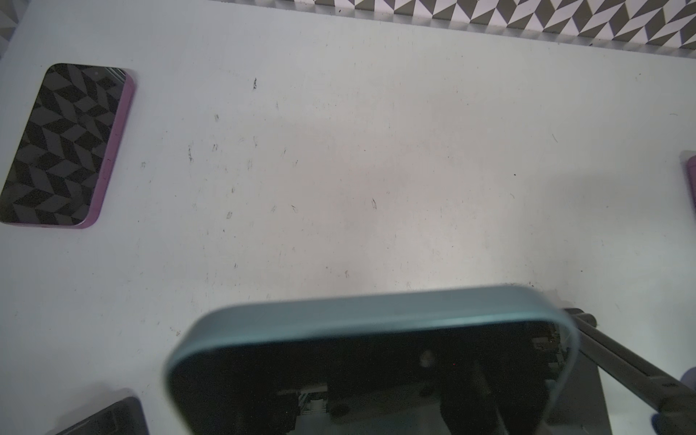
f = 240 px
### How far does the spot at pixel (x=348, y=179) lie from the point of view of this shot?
24.1 centimeters

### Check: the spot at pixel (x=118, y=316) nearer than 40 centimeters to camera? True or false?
True

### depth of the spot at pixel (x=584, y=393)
20.6 centimeters

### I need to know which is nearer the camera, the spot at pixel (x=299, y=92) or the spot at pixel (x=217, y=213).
The spot at pixel (x=217, y=213)

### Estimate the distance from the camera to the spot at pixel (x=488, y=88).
28.2 centimeters

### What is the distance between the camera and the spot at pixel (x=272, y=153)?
24.1 centimeters

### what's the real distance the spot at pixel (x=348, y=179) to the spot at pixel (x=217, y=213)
12.4 centimeters

